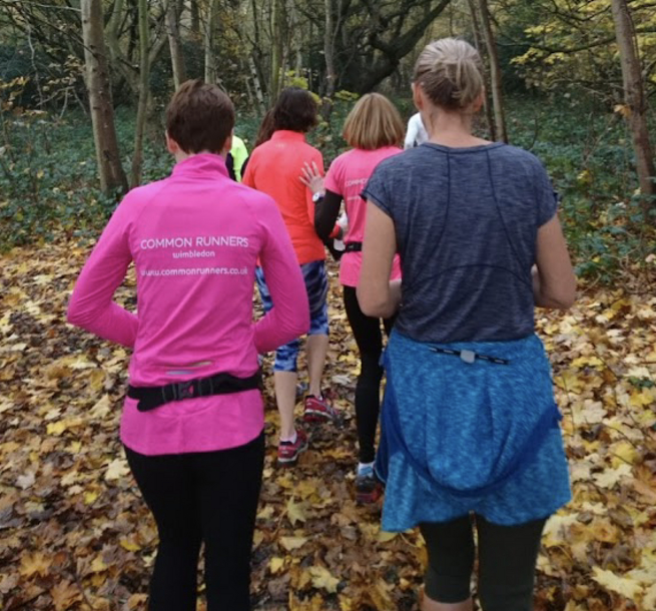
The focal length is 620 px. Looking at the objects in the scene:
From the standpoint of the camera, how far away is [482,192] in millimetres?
1657

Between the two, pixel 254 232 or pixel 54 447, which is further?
pixel 54 447

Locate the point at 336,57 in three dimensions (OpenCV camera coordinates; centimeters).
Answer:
(29, -888, 2211)

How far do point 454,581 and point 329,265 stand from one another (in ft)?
21.5

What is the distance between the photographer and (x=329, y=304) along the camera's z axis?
22.0 ft

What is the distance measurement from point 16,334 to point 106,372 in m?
1.77

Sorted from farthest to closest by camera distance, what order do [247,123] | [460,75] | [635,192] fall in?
[247,123]
[635,192]
[460,75]

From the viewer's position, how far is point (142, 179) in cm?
1266

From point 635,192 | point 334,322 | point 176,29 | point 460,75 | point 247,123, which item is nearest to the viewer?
point 460,75

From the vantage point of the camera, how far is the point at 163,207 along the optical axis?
1.81 meters

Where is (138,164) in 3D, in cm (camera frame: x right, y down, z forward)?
(-308, -229, 1002)

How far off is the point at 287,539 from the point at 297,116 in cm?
226

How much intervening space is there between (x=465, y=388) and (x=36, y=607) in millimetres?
2520

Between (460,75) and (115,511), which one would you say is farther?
(115,511)

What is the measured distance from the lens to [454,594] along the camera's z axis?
193 centimetres

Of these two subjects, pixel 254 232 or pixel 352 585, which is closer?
pixel 254 232

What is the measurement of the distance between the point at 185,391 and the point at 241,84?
74.6 ft

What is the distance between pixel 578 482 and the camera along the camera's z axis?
3404 mm

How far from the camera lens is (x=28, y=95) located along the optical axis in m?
24.1

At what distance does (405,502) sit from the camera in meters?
1.80

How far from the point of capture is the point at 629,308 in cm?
551

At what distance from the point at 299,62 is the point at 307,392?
15810mm

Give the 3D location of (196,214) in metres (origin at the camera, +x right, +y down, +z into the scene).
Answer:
(-0.39, -0.27, 1.81)
